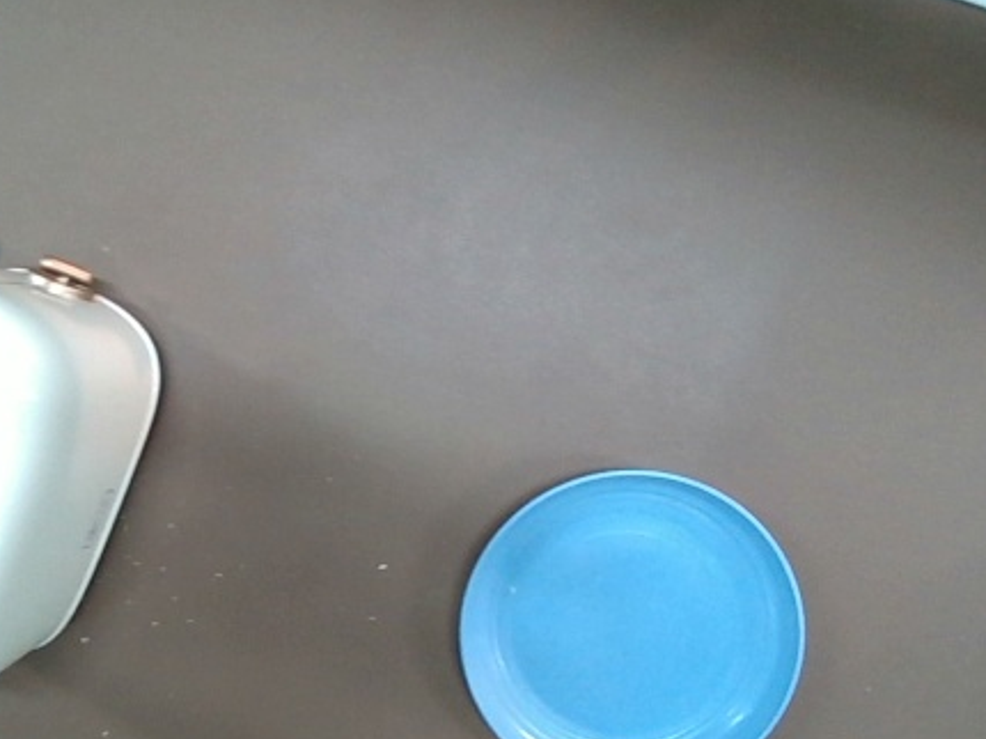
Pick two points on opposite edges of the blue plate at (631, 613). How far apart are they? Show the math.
True span ≈ 19.9 cm
Edges: (462, 632), (803, 632)
Apparent span = 803 − 462 = 341 px
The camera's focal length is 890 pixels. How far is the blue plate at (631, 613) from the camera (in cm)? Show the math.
Distance = focal length × true span ÷ apparent span = 890 × 19.9 ÷ 341 = 51.9 cm
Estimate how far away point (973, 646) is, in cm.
53.2
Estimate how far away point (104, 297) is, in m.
0.546
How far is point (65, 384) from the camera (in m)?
0.410
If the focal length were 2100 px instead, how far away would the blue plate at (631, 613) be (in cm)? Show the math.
Distance = focal length × true span ÷ apparent span = 2100 × 19.9 ÷ 341 = 122.6 cm
